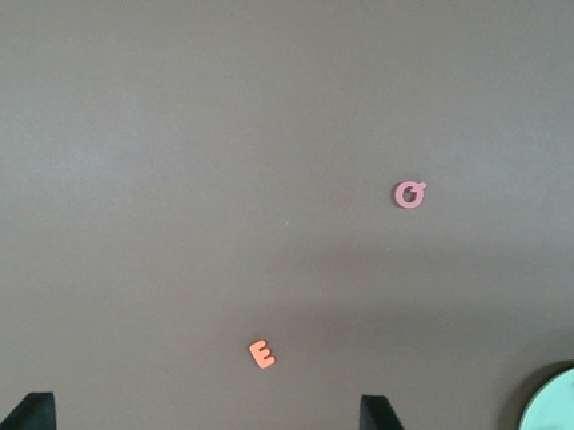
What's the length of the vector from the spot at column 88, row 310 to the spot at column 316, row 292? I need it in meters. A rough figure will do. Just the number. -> 0.28
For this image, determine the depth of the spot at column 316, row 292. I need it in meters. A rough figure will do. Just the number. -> 0.63
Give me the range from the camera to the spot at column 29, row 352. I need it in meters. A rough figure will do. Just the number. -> 0.60
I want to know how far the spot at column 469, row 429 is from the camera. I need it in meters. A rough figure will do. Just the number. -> 0.66
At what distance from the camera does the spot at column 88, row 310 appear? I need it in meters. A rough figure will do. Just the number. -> 0.61
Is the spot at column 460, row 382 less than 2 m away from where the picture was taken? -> Yep
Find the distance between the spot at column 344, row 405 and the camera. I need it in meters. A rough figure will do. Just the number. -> 0.64
